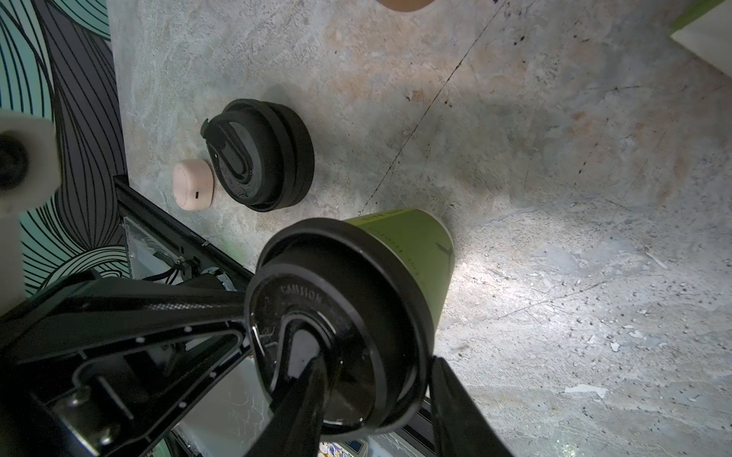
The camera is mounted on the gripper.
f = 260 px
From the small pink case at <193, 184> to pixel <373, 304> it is 0.295 m.
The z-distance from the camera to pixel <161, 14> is 0.285 m.
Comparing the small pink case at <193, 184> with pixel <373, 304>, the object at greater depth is the small pink case at <193, 184>.
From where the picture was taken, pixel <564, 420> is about 0.176 m away.
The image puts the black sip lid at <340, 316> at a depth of 0.088 m.
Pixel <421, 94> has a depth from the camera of 0.173 m.
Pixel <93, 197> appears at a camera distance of 0.430 m.
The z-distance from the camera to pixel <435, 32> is 0.161 m.
